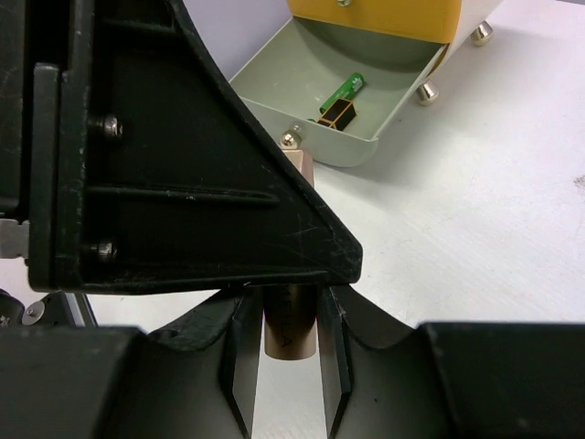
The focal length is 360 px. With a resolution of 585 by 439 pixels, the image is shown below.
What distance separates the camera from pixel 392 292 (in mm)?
312

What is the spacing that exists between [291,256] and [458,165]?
321 millimetres

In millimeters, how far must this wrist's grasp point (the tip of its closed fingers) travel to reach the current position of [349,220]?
227

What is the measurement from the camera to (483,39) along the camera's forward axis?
44.8 cm

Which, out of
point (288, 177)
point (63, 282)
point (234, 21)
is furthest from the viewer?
point (234, 21)

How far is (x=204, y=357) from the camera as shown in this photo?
51 millimetres

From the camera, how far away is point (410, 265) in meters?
0.32

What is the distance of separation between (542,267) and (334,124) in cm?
24.2

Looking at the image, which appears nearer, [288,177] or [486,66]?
[288,177]

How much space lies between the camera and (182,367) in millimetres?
47

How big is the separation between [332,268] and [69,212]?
2.76 inches

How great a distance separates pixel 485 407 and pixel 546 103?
0.46 m

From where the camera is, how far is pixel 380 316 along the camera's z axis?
86mm

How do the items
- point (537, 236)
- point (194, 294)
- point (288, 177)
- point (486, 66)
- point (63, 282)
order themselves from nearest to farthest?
point (63, 282) < point (288, 177) < point (537, 236) < point (194, 294) < point (486, 66)

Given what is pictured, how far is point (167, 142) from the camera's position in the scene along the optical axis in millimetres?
90

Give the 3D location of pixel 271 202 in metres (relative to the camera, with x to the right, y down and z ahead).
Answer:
(-0.005, -0.004, 0.100)

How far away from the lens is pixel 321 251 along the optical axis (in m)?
0.11

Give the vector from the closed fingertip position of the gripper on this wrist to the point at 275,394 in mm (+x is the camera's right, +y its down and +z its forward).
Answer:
(-11, 123, 143)

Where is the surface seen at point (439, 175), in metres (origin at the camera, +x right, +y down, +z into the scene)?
(0.153, -0.044, 0.367)

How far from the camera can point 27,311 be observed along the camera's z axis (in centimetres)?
37.2

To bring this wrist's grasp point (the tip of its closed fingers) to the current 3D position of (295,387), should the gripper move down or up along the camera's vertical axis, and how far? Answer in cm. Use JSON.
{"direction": "down", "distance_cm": 11.6}

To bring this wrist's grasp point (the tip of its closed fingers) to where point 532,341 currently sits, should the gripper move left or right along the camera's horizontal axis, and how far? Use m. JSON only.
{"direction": "right", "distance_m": 0.022}

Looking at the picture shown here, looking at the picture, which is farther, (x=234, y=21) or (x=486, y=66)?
(x=234, y=21)

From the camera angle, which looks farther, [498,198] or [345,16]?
[345,16]

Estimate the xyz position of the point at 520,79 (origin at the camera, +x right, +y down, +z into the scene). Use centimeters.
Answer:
(26.6, -16.0, 40.9)
